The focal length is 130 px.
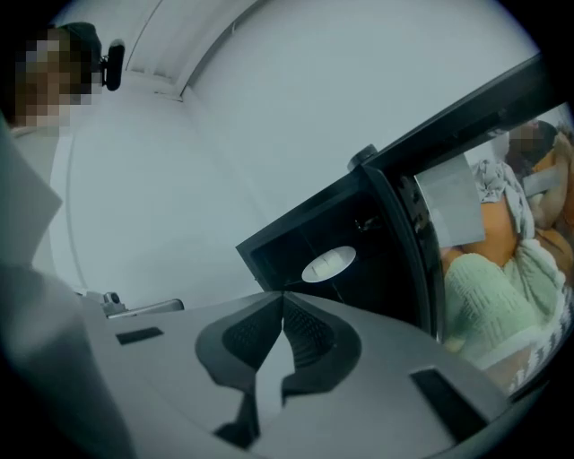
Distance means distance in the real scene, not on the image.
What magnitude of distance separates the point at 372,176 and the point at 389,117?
67.1cm

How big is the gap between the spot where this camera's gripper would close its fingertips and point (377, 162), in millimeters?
177

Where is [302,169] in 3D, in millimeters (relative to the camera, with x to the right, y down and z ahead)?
(83, -322, 716)

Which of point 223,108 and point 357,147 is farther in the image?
point 223,108

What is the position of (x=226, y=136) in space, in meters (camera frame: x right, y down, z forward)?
(-0.459, -0.684, 0.853)

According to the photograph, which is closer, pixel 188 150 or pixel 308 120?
pixel 308 120

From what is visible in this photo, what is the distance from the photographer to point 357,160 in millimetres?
163

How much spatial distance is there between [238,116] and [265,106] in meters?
0.237

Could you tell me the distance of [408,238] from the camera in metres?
0.146

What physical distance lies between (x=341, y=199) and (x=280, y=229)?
0.467ft

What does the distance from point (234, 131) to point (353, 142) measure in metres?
0.796

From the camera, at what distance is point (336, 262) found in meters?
0.316

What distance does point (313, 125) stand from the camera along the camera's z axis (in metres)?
0.615

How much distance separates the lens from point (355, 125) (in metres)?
0.532

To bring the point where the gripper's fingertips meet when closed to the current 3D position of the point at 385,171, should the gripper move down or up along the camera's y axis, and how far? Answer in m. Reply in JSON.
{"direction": "up", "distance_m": 0.121}

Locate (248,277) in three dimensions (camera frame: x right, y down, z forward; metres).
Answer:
(-0.234, 0.299, 0.772)

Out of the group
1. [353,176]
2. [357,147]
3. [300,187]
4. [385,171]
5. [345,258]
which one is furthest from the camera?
[300,187]

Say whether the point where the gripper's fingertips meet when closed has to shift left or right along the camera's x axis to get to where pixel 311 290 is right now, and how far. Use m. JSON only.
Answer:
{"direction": "right", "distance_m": 0.078}

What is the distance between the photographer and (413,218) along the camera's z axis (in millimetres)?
135

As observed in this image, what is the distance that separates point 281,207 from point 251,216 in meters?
0.248

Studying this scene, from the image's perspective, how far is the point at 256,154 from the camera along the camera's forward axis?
31.60 inches

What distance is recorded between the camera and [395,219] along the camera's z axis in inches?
5.95

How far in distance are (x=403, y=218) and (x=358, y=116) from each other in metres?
0.683

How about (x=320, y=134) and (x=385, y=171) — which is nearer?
(x=385, y=171)

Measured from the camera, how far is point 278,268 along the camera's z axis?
0.399m

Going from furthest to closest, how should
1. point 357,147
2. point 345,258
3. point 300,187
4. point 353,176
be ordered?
point 300,187 → point 357,147 → point 345,258 → point 353,176

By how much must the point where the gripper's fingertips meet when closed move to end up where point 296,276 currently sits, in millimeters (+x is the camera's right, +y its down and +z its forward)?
(33, 92, 284)
